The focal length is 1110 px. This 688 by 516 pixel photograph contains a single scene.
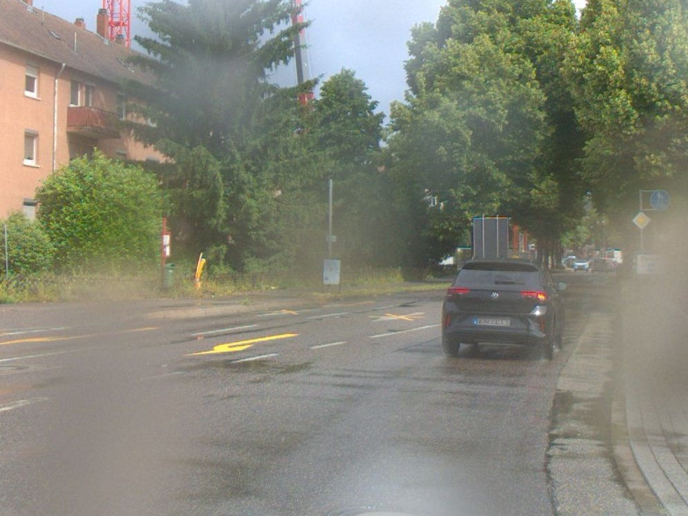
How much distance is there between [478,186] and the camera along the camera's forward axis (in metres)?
58.3

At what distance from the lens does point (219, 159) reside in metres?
49.0

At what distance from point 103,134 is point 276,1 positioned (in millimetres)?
9970

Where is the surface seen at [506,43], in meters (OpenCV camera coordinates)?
(9.70, -12.21, 66.62)

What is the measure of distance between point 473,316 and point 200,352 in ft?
14.2

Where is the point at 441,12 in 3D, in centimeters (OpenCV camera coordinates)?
(605, -1458, 6907)

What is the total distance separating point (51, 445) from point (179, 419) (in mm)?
1669

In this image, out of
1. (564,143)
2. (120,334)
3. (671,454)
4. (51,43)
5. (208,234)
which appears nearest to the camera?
(671,454)

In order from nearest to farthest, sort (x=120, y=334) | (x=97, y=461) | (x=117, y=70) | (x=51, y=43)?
(x=97, y=461) → (x=120, y=334) → (x=51, y=43) → (x=117, y=70)

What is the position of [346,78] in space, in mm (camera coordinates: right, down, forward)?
(120, -11187, 72463)

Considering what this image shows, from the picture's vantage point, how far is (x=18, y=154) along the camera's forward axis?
150 ft

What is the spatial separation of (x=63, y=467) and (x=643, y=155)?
31604 millimetres

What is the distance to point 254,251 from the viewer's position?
4800cm

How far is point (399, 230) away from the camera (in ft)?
245

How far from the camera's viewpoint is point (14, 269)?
3927 cm

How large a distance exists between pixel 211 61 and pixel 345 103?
2403 cm

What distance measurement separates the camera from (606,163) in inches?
1430

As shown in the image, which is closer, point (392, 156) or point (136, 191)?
point (136, 191)

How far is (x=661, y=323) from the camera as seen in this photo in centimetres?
2779

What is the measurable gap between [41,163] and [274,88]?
11.3 m

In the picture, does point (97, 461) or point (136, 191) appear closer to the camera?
point (97, 461)

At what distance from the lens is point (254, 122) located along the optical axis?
4874 centimetres

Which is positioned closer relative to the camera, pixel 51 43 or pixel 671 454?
pixel 671 454
